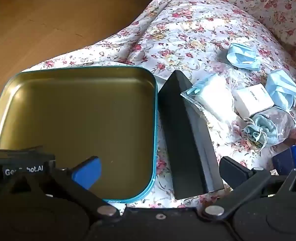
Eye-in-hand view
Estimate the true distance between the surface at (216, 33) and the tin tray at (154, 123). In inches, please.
Somewhere around 12.9 inches.
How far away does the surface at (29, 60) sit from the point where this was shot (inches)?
Looks like 34.0 inches.
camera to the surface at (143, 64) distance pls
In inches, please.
That's 13.5 inches.
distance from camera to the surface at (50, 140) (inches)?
The camera is 10.5 inches from the surface at (50, 140).
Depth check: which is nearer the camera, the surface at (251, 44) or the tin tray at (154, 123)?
The tin tray at (154, 123) is closer.
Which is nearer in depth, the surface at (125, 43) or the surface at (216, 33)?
It looks like the surface at (216, 33) is nearer.
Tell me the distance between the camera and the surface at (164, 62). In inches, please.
Its depth is about 13.6 inches.
